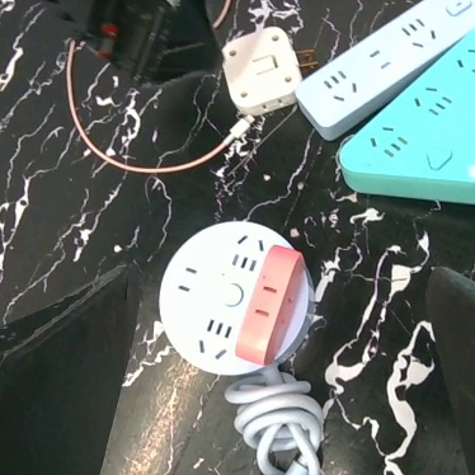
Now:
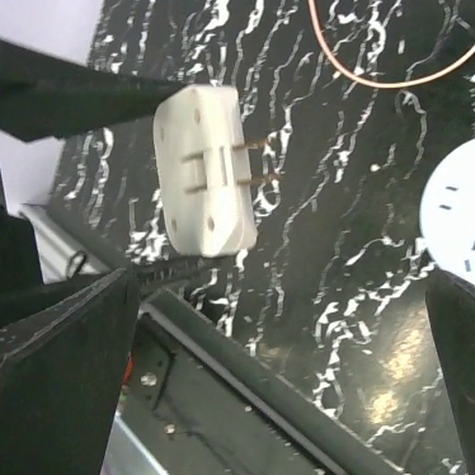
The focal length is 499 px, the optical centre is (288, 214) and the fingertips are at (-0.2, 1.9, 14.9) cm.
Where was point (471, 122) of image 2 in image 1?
[214, 211]
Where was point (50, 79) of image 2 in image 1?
out of view
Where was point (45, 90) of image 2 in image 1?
out of view
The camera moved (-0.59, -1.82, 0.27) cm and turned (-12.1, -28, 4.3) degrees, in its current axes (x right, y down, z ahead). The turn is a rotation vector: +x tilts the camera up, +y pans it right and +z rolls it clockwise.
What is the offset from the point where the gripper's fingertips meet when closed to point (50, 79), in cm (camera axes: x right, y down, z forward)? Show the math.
Same point in image 1: out of view, so can't triangulate
Depth by eye ~ 17.3 cm
Right of the camera = (x - centre x) * depth / focal length = (50 - 288) * 17.3 / 499 = -8.3 cm
Down from the camera = (y - centre y) * depth / focal length = (79 - 214) * 17.3 / 499 = -4.7 cm
Offset = (right, down, depth) - fingertips = (-8.3, -4.7, 17.3) - (-0.2, 1.9, 14.9) = (-8.1, -6.6, 2.4) cm
Would the fingertips close on that exact spot? no
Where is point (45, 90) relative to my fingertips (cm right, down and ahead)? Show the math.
Same point in image 1: out of view, so can't triangulate
Depth by eye ~ 17.4 cm
Right of the camera = (x - centre x) * depth / focal length = (45 - 288) * 17.4 / 499 = -8.5 cm
Down from the camera = (y - centre y) * depth / focal length = (90 - 214) * 17.4 / 499 = -4.3 cm
Offset = (right, down, depth) - fingertips = (-8.5, -4.3, 17.4) - (-0.2, 1.9, 14.9) = (-8.3, -6.2, 2.5) cm
Would the fingertips close on that exact spot? no
